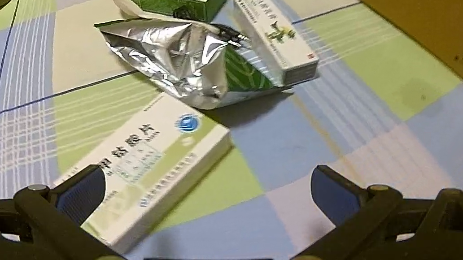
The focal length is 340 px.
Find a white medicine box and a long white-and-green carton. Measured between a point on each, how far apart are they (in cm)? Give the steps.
White medicine box: at (148, 175), depth ≈ 22.6 cm
Long white-and-green carton: at (278, 36), depth ≈ 32.3 cm
Offset across the image ≈ 15.7 cm
Depth offset = 32.3 - 22.6 = 9.7 cm
Total distance = √(offset across the image² + depth offset²) = √(15.7² + 9.7²) = 18.5 cm
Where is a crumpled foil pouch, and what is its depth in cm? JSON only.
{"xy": [189, 58], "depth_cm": 29.5}
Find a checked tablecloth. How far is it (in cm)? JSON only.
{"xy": [328, 125], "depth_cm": 27.5}
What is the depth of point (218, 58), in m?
0.28
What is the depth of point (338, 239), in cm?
6.9
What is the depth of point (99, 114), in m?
0.30
